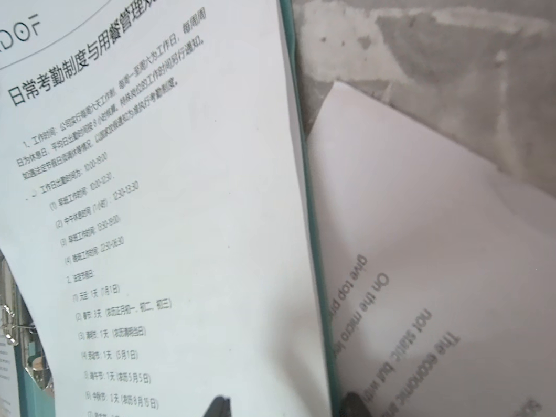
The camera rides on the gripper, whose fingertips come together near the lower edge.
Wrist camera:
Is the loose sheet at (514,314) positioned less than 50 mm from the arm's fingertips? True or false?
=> false
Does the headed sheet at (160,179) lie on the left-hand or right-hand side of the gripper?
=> left
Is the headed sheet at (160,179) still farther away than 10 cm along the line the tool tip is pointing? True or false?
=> false
